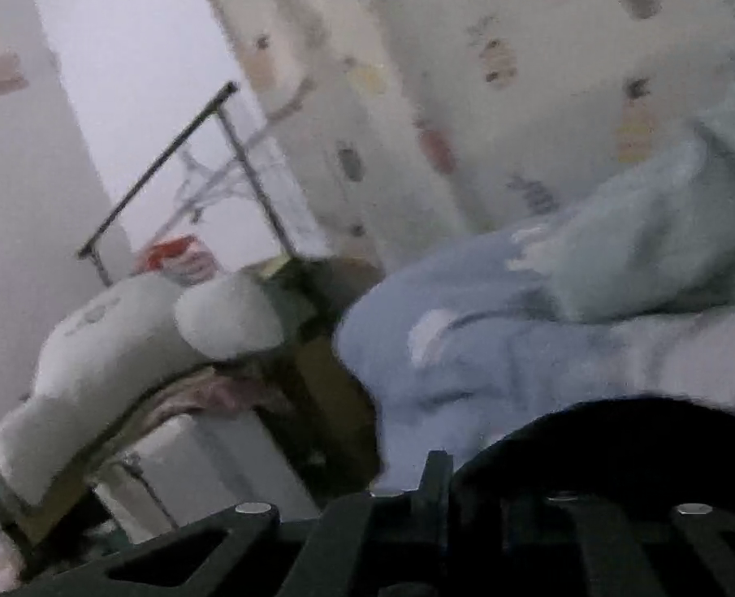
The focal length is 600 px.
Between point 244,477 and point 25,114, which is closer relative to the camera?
point 244,477

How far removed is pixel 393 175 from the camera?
1.425 meters

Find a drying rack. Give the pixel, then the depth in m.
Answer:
(167, 153), 1.632 m

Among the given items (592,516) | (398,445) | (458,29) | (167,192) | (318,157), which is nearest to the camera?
(592,516)

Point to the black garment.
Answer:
(642, 443)

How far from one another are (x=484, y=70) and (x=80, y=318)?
1048mm

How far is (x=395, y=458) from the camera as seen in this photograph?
98.2 cm

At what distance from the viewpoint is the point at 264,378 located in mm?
1394

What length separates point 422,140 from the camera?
1.341 metres

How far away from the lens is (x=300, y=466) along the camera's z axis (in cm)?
140.4

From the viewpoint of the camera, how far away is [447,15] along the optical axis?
119.0cm

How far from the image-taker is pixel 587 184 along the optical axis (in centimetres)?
115.8

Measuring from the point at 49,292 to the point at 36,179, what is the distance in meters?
0.448

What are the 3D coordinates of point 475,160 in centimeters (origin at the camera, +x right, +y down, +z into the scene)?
(22.8, -30.0, 128.6)

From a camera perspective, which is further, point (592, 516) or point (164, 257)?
point (164, 257)

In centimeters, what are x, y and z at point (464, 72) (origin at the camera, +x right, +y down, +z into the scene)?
(19.4, -48.0, 122.2)

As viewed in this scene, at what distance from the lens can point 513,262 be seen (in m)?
0.897

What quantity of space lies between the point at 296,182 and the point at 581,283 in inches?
41.88

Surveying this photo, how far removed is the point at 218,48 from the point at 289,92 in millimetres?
318
